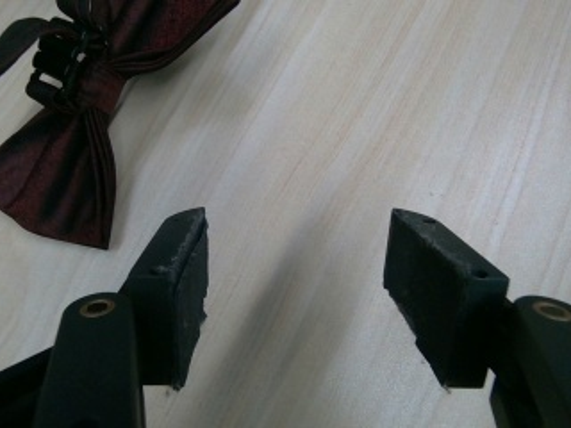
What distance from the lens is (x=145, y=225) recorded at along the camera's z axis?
0.15 metres

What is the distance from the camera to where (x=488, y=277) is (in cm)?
7.0

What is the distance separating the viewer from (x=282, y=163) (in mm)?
158

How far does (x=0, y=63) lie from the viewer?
0.10 metres

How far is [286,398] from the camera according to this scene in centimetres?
13.7

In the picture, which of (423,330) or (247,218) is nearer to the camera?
(423,330)

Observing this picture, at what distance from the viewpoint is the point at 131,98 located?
0.16 m

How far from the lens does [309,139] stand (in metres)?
0.16

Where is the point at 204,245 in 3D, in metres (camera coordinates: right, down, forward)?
(-0.021, 0.008, 0.097)

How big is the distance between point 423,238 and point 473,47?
5.11 inches

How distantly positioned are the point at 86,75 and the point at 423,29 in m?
0.14

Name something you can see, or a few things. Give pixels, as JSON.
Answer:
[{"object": "plain dark maroon bow tie", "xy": [68, 134]}]

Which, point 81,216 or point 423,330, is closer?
point 423,330

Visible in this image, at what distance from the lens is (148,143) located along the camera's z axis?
6.18 inches

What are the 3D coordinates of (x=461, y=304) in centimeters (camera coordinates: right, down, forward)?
(3.1, 1.6, 7.1)

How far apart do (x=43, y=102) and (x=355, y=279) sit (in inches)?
4.98

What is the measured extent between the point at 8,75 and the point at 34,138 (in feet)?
0.16
